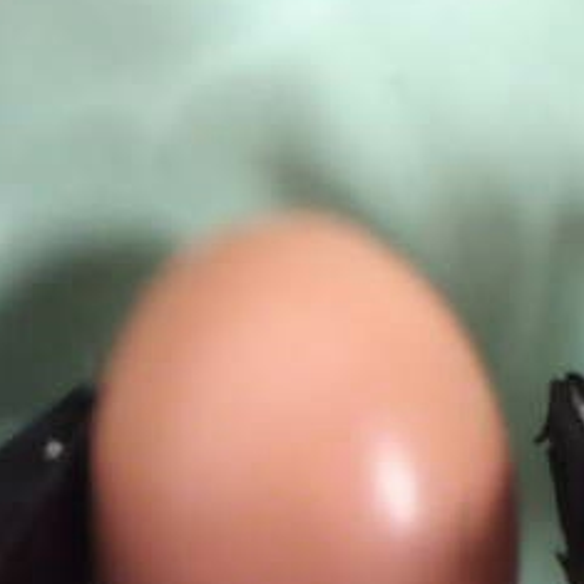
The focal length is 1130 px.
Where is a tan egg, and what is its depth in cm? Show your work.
Location: (301, 473)
Edges: (93, 477), (510, 477)
Span in pixels = 510 − 93 = 417 px
Actual span ≈ 3.8 cm
Distance = focal length × actual span / span in pixels = 1130 × 3.8 / 417 = 10.3 cm
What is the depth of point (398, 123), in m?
0.143
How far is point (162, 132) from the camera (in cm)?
13.7
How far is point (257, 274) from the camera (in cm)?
10.6
